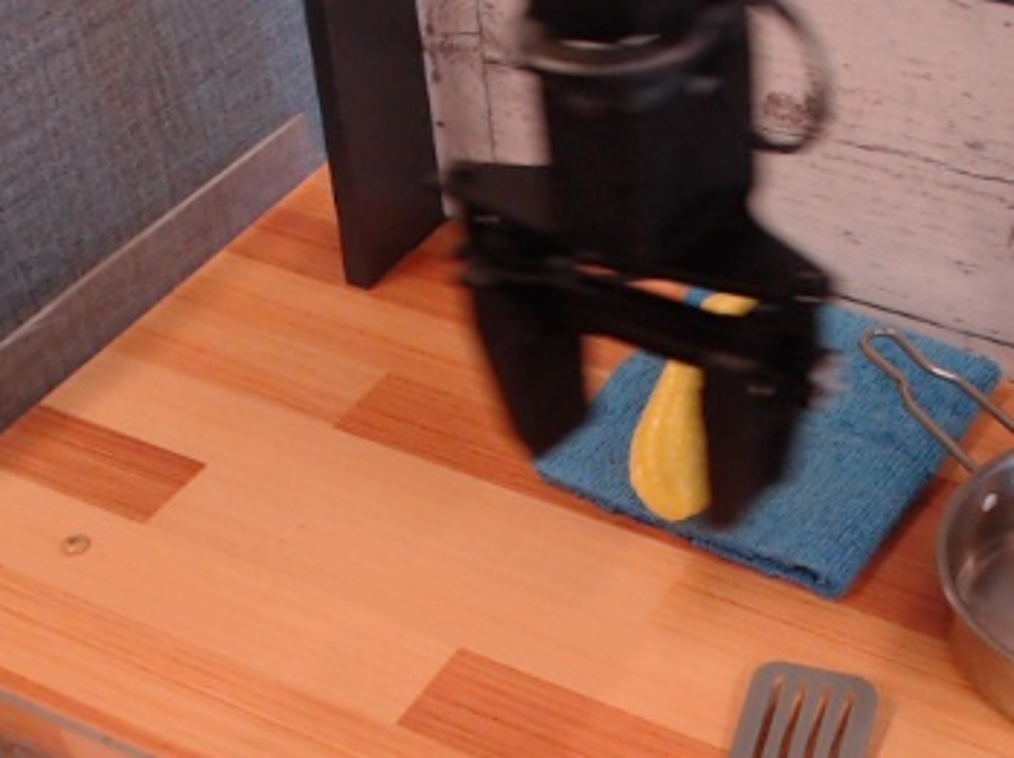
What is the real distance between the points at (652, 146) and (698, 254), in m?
0.026
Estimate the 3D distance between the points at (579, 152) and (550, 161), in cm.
0.9
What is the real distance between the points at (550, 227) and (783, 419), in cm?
6.9
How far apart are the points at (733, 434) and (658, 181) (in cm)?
5.6
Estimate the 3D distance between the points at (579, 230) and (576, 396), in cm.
6.8
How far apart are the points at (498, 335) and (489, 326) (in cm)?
0.3
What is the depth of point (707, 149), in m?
0.378
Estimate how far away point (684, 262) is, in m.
0.374
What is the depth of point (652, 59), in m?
0.345
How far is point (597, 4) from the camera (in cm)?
34.5
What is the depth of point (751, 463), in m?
0.392
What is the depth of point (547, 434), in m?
0.438
